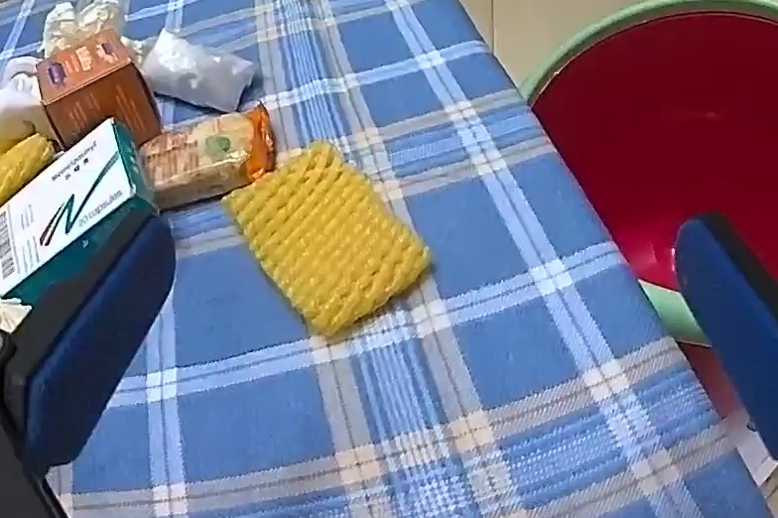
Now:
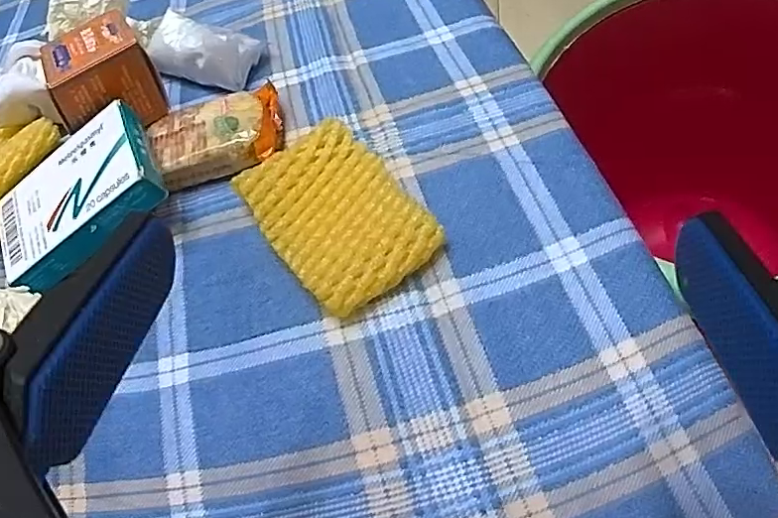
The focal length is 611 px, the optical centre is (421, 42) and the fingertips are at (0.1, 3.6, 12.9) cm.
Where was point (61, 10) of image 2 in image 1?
[57, 27]
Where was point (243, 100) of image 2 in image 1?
[235, 121]
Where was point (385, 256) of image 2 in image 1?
[372, 276]
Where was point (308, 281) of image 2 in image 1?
[295, 299]
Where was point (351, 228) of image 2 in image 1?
[339, 248]
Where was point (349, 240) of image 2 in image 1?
[337, 260]
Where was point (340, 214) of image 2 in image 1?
[329, 235]
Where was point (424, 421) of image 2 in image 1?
[408, 438]
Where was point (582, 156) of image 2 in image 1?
[568, 181]
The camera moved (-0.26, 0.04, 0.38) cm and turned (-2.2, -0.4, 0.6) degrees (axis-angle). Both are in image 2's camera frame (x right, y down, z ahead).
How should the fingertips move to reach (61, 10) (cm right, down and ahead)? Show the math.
Same point in image 1: (57, 27)
Lens distortion: too large to triangulate
Estimated depth ≈ 29.7 cm
Right of the camera ≈ -20.1 cm
Down from the camera ≈ -1.8 cm
Offset = (right, down, depth) - fingertips = (-20.1, -1.8, 29.7) - (0.1, 3.6, 12.9) = (-20.2, -5.4, 16.8) cm
Would the fingertips close on that exact spot? no
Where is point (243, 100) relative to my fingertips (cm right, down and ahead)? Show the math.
Same point in image 1: (235, 121)
Lens distortion: small
With the camera's turn undone = (235, 121) rotated by (2.2, 0.4, -0.6) degrees = (241, 99)
Shift in x = 241 - 243 = -2 px, too small to triangulate
Estimated depth ≈ 27.8 cm
Right of the camera ≈ -8.4 cm
Down from the camera ≈ 2.7 cm
Offset = (right, down, depth) - fingertips = (-8.4, 2.7, 27.8) - (0.1, 3.6, 12.9) = (-8.5, -0.9, 14.9) cm
Would the fingertips close on that exact spot? no
